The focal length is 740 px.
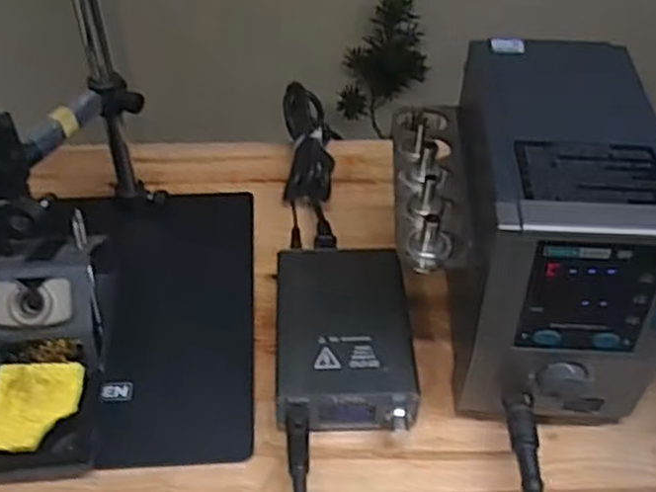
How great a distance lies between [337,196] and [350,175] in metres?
0.031

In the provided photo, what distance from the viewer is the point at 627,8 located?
1599mm

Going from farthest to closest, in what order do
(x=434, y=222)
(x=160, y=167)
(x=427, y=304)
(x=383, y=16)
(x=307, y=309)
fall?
(x=383, y=16) > (x=160, y=167) > (x=427, y=304) > (x=307, y=309) > (x=434, y=222)

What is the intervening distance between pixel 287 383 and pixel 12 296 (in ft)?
0.571

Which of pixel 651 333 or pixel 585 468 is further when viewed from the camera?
pixel 585 468

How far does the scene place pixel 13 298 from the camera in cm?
44.0

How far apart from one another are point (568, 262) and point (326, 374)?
15.8 centimetres

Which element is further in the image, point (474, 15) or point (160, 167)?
point (474, 15)

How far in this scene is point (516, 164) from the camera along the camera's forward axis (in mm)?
395

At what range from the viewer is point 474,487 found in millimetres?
445

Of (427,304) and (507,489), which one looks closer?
(507,489)

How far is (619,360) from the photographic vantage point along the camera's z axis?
42.1cm

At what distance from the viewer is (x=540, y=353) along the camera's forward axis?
1.368 ft

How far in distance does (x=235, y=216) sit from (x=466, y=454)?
264 millimetres

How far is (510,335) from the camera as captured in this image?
407mm

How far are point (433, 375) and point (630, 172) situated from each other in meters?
0.188

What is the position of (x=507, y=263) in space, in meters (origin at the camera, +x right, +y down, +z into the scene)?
(0.091, 0.009, 0.377)

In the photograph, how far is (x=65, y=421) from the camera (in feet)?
1.452

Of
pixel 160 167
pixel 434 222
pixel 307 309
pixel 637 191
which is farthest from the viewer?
pixel 160 167

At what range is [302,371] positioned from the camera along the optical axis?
1.475ft

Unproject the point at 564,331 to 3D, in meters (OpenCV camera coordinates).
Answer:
(0.130, 0.047, 0.406)

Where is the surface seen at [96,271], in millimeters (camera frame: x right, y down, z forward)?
(-158, 17, 498)

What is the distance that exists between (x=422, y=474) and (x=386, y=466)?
0.022 m
